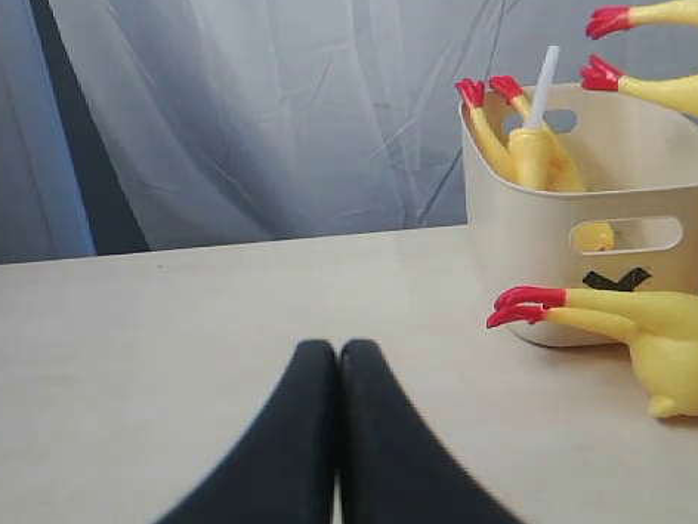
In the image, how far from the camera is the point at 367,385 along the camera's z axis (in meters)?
0.100

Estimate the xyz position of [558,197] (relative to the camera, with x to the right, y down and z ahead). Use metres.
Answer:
(0.147, -0.045, 0.514)

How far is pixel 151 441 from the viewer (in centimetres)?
53.9

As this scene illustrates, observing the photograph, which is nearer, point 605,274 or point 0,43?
point 605,274

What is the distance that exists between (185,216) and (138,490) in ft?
2.034

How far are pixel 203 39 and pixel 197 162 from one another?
7.97 inches

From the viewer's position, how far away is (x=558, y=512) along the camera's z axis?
46.8 centimetres

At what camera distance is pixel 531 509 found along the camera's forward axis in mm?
471

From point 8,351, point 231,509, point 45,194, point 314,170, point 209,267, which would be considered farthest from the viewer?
point 45,194

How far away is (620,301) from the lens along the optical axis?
495mm

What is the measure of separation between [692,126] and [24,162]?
2.986 feet

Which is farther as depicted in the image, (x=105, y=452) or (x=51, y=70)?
(x=51, y=70)

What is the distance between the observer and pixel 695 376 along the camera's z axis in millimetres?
490

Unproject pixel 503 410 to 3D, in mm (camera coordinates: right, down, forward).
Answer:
(111, 106, 543)

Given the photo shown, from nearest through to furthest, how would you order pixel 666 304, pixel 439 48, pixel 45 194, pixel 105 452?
pixel 666 304, pixel 105 452, pixel 439 48, pixel 45 194

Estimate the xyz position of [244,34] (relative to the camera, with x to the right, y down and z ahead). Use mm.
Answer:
(-123, -267, 835)

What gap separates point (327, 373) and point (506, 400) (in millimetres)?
473

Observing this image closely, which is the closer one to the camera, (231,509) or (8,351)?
(231,509)

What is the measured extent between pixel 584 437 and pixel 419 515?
481 millimetres

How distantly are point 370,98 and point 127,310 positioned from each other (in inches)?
15.04

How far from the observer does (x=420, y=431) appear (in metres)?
0.091

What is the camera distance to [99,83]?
3.075 feet

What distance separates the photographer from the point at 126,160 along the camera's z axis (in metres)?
1.017
